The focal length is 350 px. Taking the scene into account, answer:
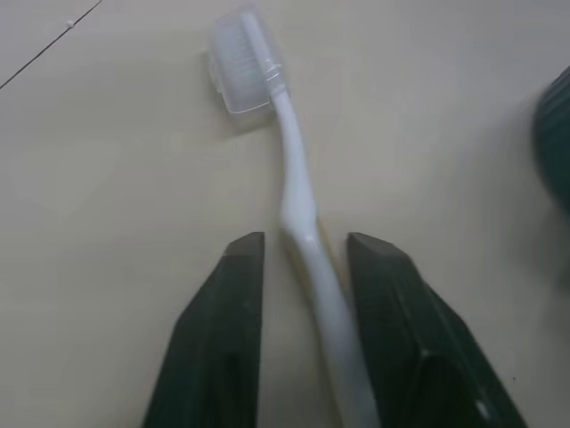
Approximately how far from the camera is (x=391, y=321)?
67 millimetres

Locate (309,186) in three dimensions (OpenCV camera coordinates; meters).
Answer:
(0.008, -0.009, 0.107)

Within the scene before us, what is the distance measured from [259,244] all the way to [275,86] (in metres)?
0.065

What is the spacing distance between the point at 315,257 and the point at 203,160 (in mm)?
59

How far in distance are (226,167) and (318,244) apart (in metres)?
0.050

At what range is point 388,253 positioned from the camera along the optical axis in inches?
3.01

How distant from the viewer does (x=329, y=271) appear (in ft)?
0.297

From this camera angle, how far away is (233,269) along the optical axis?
2.90 inches

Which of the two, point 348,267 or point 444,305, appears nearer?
point 444,305

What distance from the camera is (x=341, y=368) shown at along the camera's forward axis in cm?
8.2

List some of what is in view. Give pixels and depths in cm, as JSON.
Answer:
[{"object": "white toothbrush", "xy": [298, 196], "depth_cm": 10.1}]

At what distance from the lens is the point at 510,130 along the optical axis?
0.125 metres

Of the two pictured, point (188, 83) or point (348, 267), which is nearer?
point (348, 267)

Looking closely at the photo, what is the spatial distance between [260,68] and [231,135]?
26 mm

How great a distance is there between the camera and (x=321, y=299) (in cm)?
8.9

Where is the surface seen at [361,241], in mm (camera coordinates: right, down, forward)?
(18, 6, 85)

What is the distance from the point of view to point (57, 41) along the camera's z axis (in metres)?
0.159
